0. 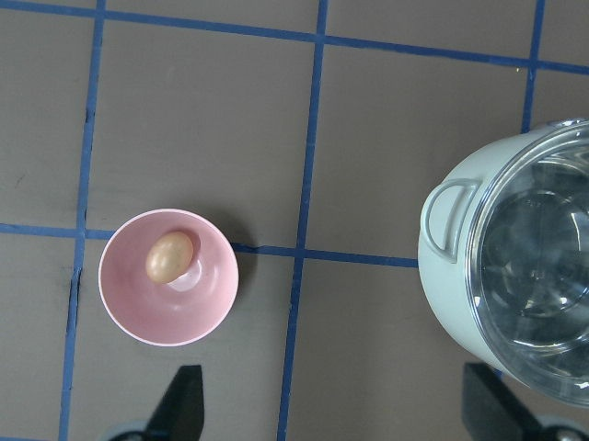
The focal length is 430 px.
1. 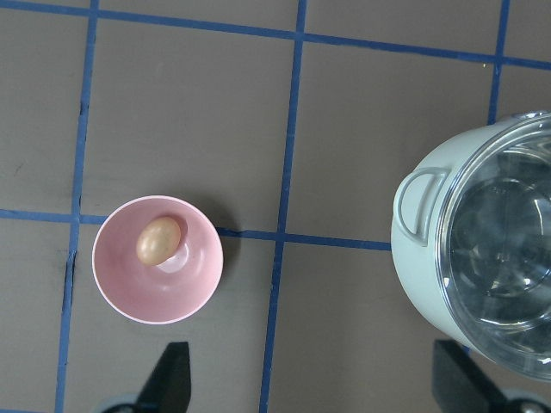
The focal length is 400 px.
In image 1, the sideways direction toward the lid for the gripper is right.
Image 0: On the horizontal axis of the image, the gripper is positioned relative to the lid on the left.
